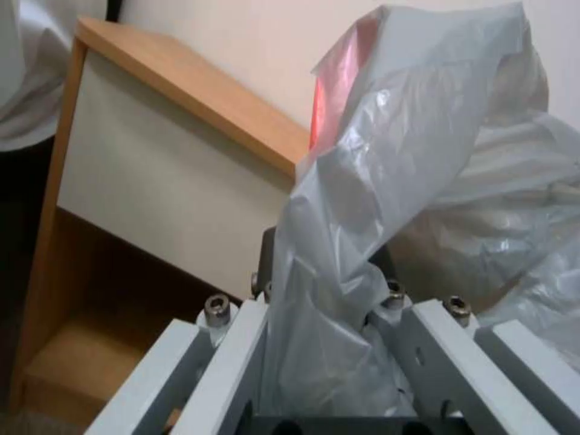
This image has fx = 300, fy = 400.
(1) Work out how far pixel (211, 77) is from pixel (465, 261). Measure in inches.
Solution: 16.1 inches
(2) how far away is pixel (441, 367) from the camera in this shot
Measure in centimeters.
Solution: 7.4 centimeters
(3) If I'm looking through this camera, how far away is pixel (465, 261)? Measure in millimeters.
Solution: 129 millimeters
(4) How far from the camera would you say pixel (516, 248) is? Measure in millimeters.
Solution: 122 millimeters
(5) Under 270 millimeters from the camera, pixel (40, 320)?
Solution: No
